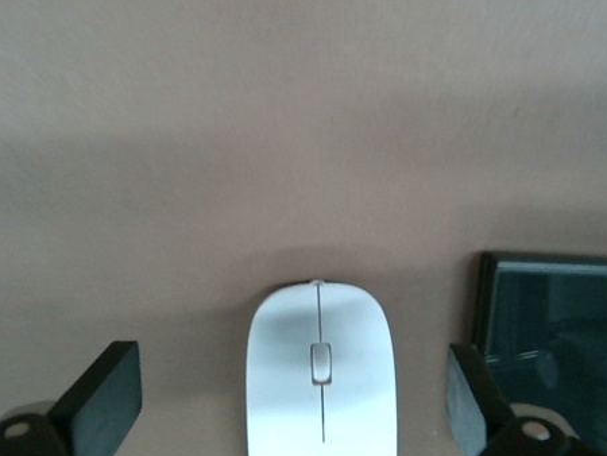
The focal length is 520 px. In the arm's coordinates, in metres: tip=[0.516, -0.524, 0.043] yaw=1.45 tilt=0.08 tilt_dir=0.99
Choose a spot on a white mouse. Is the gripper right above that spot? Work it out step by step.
White mouse: at (323, 394)
Where the gripper would land: (293, 333)
Gap right in the picture ≈ 0.010 m
Gap up in the picture ≈ -0.022 m
Picture right, in the arm's axes = (cos(yaw), sin(yaw)) = (cos(1.45), sin(1.45)) = (0.121, 0.993)
Picture up, in the arm's axes = (-sin(yaw), cos(yaw)) = (-0.993, 0.121)
Move = gap right × picture right + gap up × picture up = 0.010 × (0.121, 0.993) + (-0.022) × (-0.993, 0.121) = (0.023, 0.007) m
New position = tip + move = (0.516, -0.524) + (0.023, 0.007) = (0.539, -0.517) m
Distance to move = √(0.023² + 0.007²) = 0.024 m
Lined up (within 0.02 m)? 0.024 ≥ 0.02, so no
